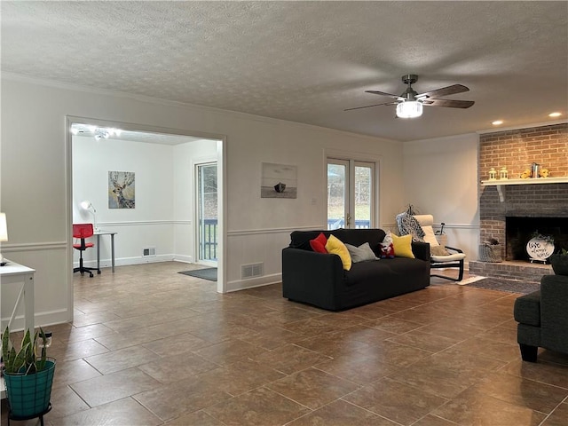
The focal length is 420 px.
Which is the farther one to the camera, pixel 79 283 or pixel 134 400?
pixel 79 283

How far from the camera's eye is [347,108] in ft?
18.4

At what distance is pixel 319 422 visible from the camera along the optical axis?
2.30 metres

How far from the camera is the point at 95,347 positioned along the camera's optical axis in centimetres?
356

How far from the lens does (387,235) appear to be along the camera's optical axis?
19.8ft

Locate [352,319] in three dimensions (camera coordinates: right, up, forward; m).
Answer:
(0.72, -1.11, 4.41)

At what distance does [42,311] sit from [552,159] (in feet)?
23.8

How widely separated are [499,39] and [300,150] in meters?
3.80

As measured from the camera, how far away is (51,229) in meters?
4.30

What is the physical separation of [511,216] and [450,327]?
3.83 meters

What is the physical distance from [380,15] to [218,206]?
361cm

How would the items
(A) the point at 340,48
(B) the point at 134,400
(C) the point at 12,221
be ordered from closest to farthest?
(B) the point at 134,400 → (A) the point at 340,48 → (C) the point at 12,221

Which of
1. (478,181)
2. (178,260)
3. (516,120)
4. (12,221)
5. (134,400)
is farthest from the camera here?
(178,260)

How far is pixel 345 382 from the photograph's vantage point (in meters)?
2.83

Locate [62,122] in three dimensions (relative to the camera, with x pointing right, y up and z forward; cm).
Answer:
(-230, 94, 435)

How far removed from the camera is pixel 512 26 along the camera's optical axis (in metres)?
2.96

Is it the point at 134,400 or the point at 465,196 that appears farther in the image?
the point at 465,196

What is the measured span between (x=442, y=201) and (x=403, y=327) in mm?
4561

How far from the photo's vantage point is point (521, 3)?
2.63 metres

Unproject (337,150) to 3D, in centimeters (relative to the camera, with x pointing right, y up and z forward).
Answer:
(93, 109, 730)

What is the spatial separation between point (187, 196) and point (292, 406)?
682cm

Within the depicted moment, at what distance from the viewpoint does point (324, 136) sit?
7074 mm

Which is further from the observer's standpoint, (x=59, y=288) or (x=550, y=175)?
(x=550, y=175)
